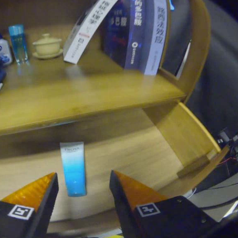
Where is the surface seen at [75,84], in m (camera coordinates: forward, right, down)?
(0.218, -0.072, -0.068)

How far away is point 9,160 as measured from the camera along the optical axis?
0.192 metres

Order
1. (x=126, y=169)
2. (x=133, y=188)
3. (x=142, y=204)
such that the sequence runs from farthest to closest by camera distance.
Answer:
(x=126, y=169) > (x=133, y=188) > (x=142, y=204)

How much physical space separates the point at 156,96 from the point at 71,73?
170 millimetres

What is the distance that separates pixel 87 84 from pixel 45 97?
7.7 centimetres

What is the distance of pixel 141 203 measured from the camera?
0.081 m

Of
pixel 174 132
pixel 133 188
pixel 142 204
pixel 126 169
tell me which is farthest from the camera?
pixel 174 132

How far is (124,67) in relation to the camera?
0.295 meters

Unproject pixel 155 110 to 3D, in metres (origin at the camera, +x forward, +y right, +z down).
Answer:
(0.334, 0.091, -0.026)

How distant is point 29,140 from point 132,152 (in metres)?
0.221

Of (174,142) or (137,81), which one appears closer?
(137,81)

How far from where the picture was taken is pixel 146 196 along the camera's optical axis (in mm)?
91

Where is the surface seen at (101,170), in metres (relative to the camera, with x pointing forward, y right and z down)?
(0.235, -0.028, 0.109)

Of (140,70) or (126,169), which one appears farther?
(140,70)

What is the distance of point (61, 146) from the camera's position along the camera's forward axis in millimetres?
239

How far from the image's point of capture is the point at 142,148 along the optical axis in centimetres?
28.9

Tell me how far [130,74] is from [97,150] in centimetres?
19.4

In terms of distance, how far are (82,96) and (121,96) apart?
60 millimetres

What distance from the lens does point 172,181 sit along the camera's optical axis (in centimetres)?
24.5

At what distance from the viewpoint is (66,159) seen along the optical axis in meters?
0.217

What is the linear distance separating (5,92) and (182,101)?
34.9 centimetres

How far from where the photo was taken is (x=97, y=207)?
0.183 metres

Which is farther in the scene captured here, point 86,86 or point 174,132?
point 174,132
